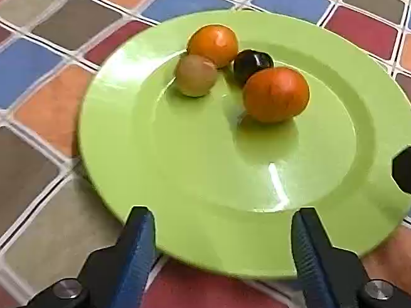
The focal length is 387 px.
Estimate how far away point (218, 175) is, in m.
0.219
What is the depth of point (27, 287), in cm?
16.6
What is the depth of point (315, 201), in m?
0.210
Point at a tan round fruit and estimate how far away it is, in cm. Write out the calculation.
Position in the image: (196, 77)
Edge pixels: (188, 96), (203, 57)
Size in the image = sqrt((203 - 188)**2 + (96 - 57)**2) = 42 px
Real size ~ 2.8 cm
Depth = focal length * real size / size in the image = 387 * 2.8 / 42 = 25.8 cm
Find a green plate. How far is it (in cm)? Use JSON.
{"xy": [227, 183], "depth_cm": 21.6}
